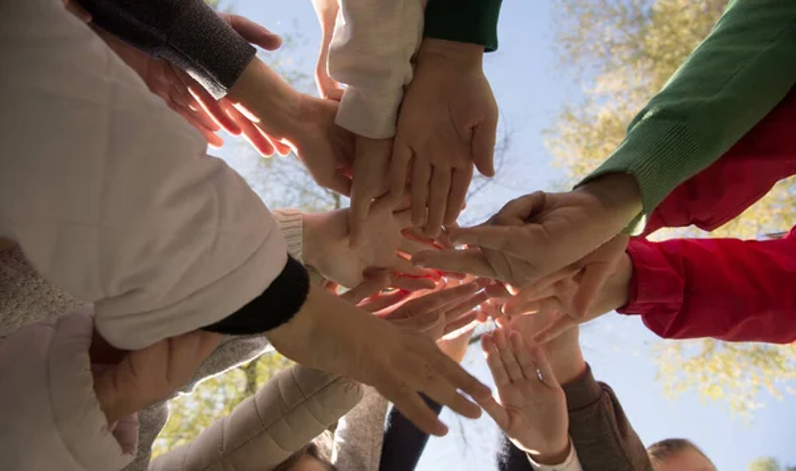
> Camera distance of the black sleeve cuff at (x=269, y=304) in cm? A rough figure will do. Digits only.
64
